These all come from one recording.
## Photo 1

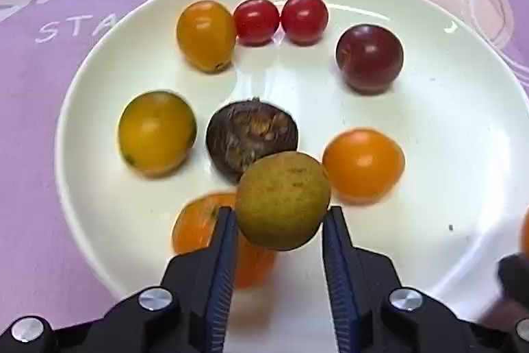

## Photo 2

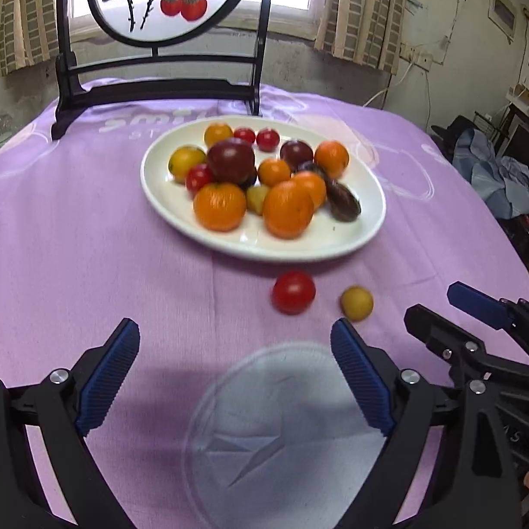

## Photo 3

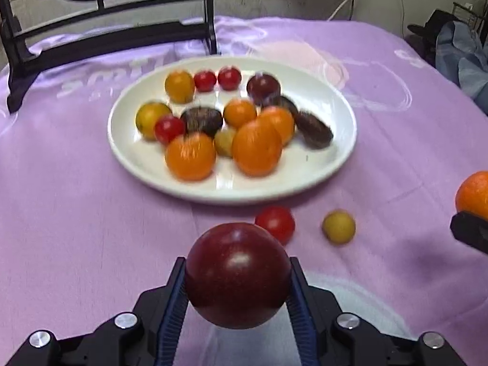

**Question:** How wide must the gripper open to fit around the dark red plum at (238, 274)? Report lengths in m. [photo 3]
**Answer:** 0.039 meters

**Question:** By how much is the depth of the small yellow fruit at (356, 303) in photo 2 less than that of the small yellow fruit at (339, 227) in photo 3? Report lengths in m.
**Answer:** 0.033 meters

